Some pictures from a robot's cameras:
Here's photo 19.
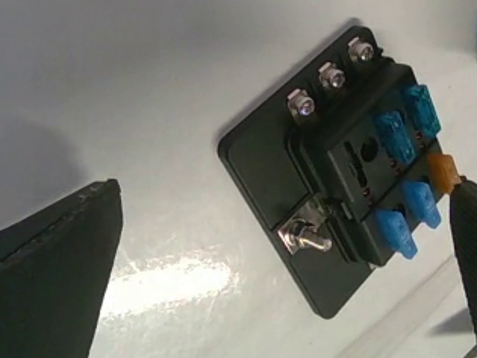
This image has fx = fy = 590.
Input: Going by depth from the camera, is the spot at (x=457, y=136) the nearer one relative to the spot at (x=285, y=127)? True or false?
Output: False
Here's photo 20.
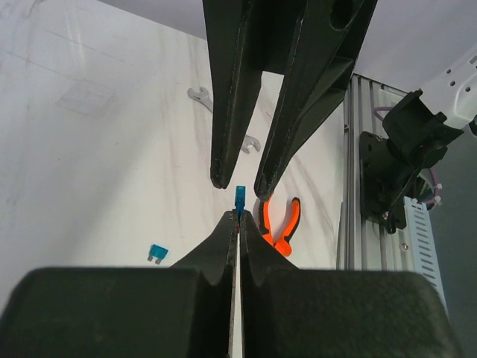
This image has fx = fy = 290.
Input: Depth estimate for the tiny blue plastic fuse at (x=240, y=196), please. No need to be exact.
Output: 0.15m
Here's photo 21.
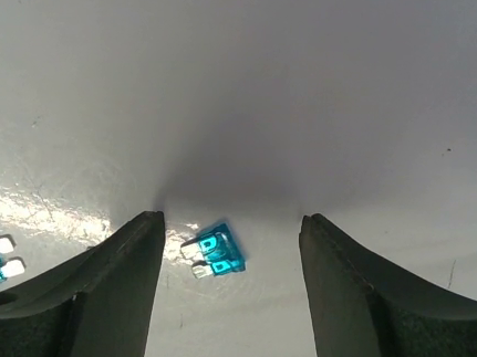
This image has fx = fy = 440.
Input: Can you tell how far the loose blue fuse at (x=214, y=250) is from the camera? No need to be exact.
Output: 0.16m
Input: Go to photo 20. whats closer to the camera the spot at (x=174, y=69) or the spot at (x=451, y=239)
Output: The spot at (x=451, y=239)
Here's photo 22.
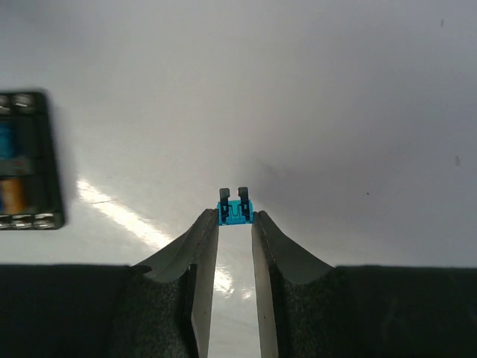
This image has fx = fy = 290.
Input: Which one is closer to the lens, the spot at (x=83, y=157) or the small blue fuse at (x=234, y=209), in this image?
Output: The small blue fuse at (x=234, y=209)
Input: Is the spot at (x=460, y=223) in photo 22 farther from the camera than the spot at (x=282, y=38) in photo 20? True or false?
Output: True
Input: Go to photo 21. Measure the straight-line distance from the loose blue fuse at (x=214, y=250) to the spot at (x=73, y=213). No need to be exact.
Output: 0.05m
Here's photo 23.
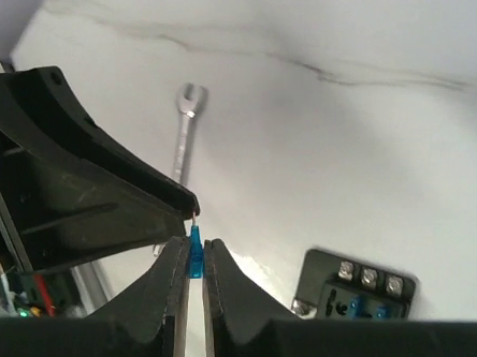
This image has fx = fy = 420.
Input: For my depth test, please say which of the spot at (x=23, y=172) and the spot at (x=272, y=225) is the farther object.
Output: The spot at (x=272, y=225)
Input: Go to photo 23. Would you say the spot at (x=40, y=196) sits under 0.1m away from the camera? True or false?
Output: False
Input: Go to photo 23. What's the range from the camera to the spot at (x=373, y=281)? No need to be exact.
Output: 0.26m
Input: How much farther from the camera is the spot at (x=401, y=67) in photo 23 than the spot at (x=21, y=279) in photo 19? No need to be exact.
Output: 0.18m
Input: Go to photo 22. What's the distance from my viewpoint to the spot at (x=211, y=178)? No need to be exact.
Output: 0.17m
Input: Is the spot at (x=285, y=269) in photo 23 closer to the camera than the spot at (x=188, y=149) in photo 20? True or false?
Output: True
